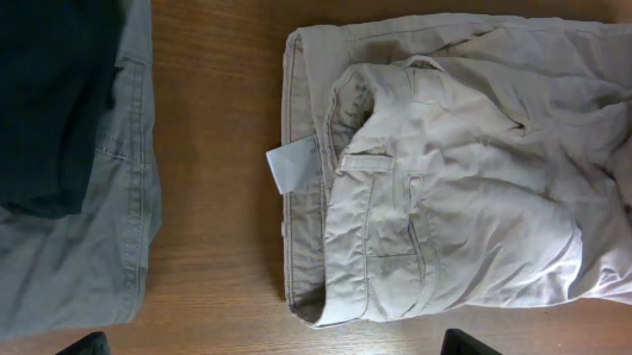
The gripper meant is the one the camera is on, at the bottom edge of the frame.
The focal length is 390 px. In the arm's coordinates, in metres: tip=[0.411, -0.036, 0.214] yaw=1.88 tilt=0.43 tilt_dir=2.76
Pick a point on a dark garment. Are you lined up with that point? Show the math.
Dark garment: at (6, 60)
Going straight down, the gripper lands at: (198, 221)
Offset right in the image ~ -0.099 m
Offset up in the image ~ 0.096 m
Image right, in the arm's axes = (cos(yaw), sin(yaw)) = (cos(1.88), sin(1.88)) = (-0.304, 0.953)
Image up, in the arm's axes = (-sin(yaw), cos(yaw)) = (-0.953, -0.304)
Move = offset right * image right + offset up * image up = -0.099 * (-0.304, 0.953) + 0.096 * (-0.953, -0.304) = (-0.061, -0.124) m
Goal = tip + move = (0.411, -0.036) + (-0.061, -0.124) = (0.350, -0.160) m
Length of the move = sqrt((-0.061)**2 + (-0.124)**2) = 0.138 m
Lined up (within 0.02 m)? 0.138 >= 0.02, so no
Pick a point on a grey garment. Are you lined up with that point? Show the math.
Grey garment: at (11, 274)
Going straight down, the gripper lands at: (198, 221)
Offset right in the image ~ -0.112 m
Offset up in the image ~ -0.018 m
Image right, in the arm's axes = (cos(yaw), sin(yaw)) = (cos(1.88), sin(1.88)) = (-0.304, 0.953)
Image up, in the arm's axes = (-sin(yaw), cos(yaw)) = (-0.953, -0.304)
Move = offset right * image right + offset up * image up = -0.112 * (-0.304, 0.953) + (-0.018) * (-0.953, -0.304) = (0.051, -0.101) m
Goal = tip + move = (0.411, -0.036) + (0.051, -0.101) = (0.462, -0.137) m
Length of the move = sqrt(0.051**2 + (-0.101)**2) = 0.113 m
Lined up (within 0.02 m)? 0.113 >= 0.02, so no
